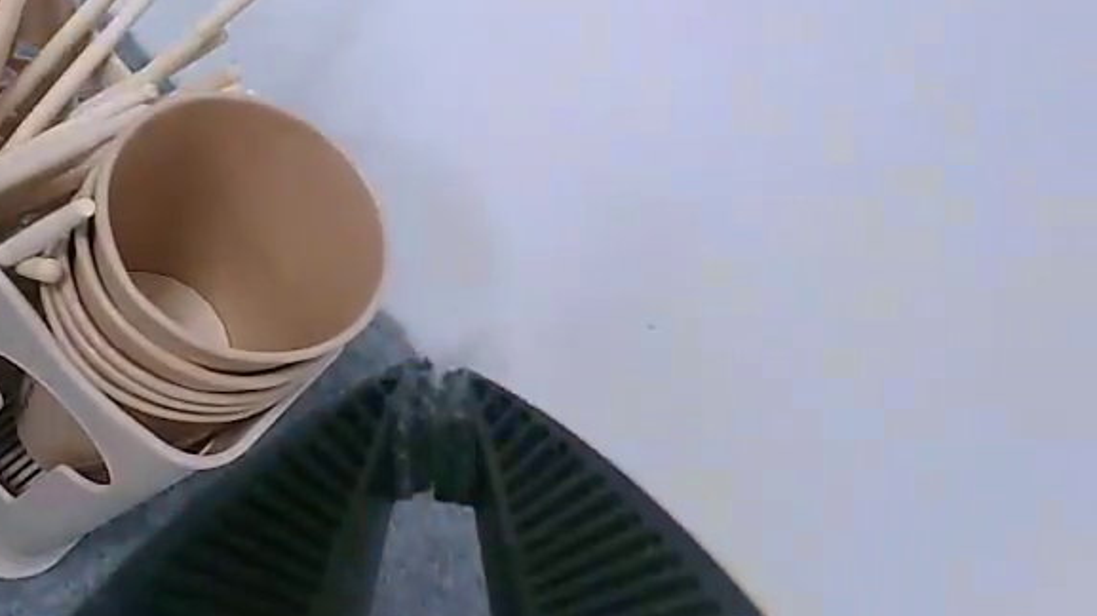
[INFO] the paper cup at (229, 198) distance to camera: 26 centimeters
[INFO] true width of the paper cup at (229, 198): 7 centimeters
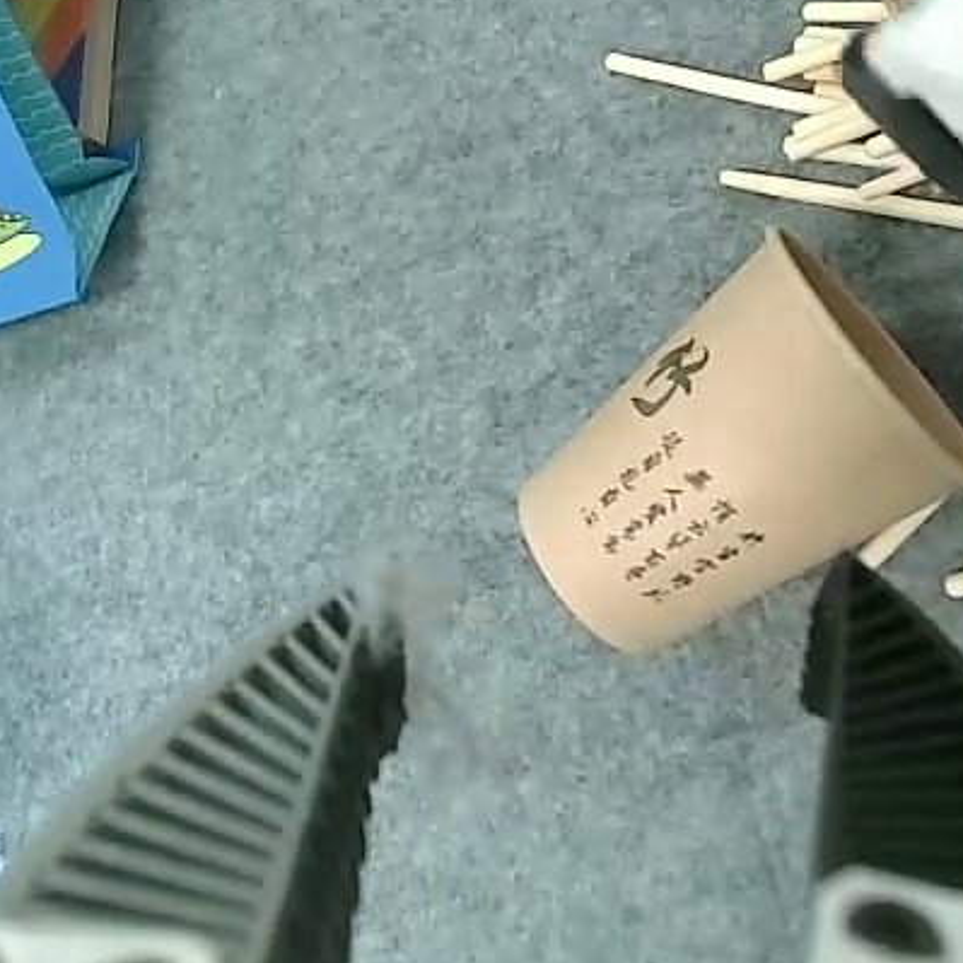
[INFO] the paper cup at (780, 430) distance to camera: 22 centimeters
